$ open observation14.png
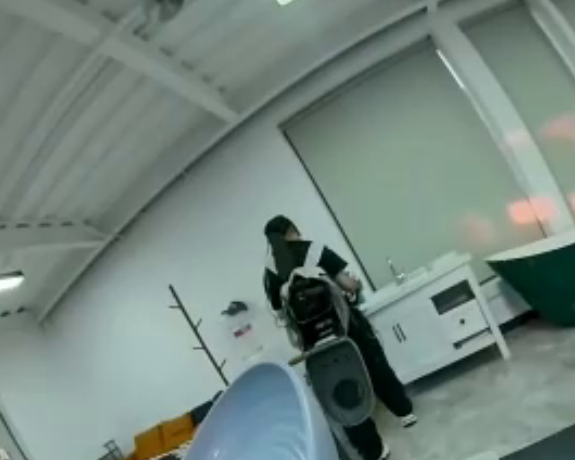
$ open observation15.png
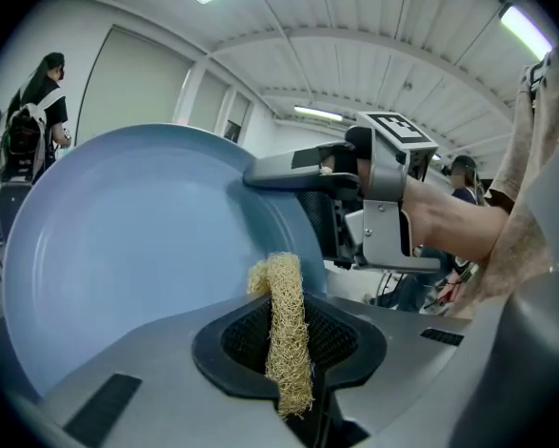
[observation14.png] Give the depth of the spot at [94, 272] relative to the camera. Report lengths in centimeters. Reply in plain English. The camera's distance to the spot at [94, 272] comes out to 366 centimetres.
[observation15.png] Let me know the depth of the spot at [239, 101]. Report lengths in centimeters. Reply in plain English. Measured from the camera, the spot at [239, 101] is 287 centimetres away.
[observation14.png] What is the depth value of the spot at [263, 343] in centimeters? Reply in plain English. Measured from the camera, the spot at [263, 343] is 291 centimetres away.
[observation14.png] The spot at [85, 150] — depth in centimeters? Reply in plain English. From where the picture was taken, the spot at [85, 150] is about 250 centimetres away.
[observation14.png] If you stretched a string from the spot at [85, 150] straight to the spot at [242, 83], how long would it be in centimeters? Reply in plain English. distance from the spot at [85, 150] to the spot at [242, 83] is roughly 135 centimetres
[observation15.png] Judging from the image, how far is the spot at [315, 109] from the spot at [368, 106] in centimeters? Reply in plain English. In the real scene, the spot at [315, 109] and the spot at [368, 106] are separated by 118 centimetres, point to point.
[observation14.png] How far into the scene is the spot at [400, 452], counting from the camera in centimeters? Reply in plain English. The photo places the spot at [400, 452] at a depth of 146 centimetres.
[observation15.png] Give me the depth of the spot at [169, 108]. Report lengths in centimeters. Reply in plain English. Looking through the camera, the spot at [169, 108] is about 168 centimetres away.
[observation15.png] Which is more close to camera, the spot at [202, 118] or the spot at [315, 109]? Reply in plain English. Of the two, the spot at [202, 118] and the spot at [315, 109], the one nearest the camera is the spot at [202, 118].
